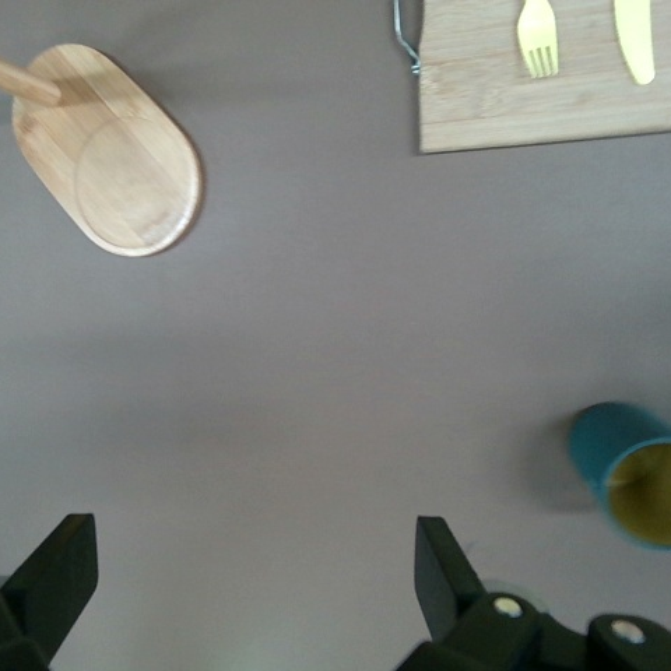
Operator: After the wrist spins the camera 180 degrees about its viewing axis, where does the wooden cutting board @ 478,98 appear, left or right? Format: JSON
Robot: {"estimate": "left"}
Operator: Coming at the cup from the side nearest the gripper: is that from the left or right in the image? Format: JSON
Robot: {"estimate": "left"}
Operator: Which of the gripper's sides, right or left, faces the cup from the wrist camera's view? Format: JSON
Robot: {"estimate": "right"}
